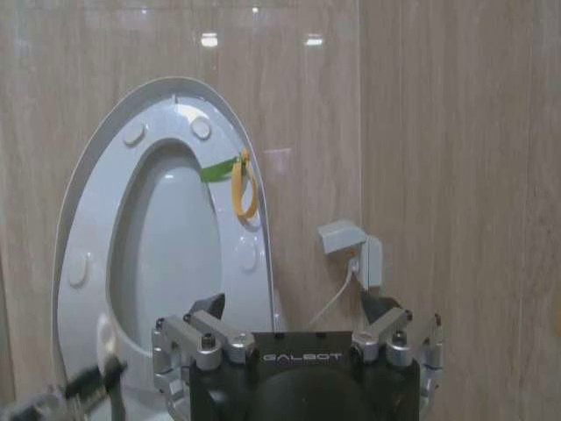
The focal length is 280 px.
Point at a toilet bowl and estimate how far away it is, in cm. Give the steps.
Pixel: (152, 239)
Endpoints: (55, 248), (269, 248)
Apparent span = 269 − 55 = 214 px
Real span ≈ 39.9 cm
Distance from the camera = focal length × real span / apparent span = 280 × 39.9 / 214 = 52.2 cm
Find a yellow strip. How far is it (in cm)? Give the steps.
Pixel: (242, 162)
Endpoints: (232, 184), (256, 184)
Apparent span = 256 − 232 = 24 px
Real span ≈ 4.4 cm
Distance from the camera = focal length × real span / apparent span = 280 × 4.4 / 24 = 51.3 cm
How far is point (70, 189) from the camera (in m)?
0.530
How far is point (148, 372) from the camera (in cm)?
48.3
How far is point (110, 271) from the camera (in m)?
0.514
